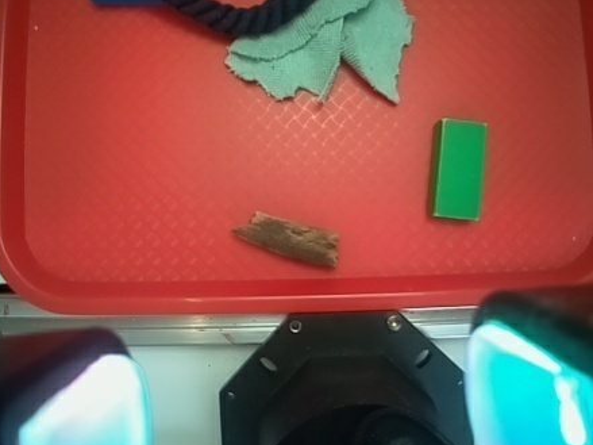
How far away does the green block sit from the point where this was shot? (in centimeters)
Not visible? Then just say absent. 27.4 cm
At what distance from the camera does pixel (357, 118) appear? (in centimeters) 28.4 cm
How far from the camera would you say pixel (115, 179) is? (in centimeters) 28.4 cm
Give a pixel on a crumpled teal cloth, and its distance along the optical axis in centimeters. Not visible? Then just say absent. (327, 37), 27.6 cm
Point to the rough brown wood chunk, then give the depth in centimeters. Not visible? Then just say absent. (291, 238), 27.2 cm
